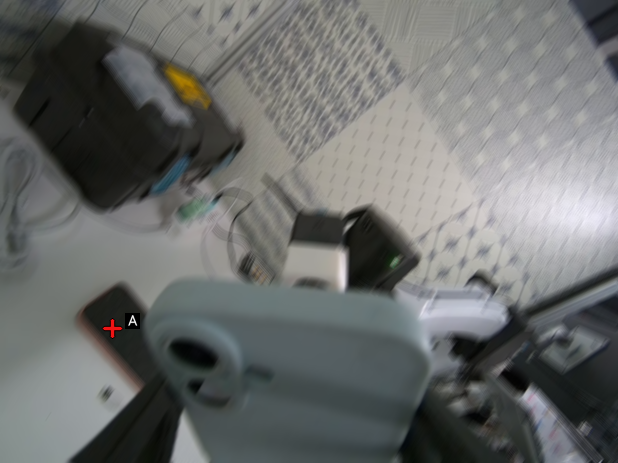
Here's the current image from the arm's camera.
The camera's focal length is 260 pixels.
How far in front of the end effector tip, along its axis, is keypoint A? Looking down the gripper's axis, the fingertips are behind keypoint A by 16.6 centimetres.
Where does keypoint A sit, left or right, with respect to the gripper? Keypoint A is positioned to the gripper's left.
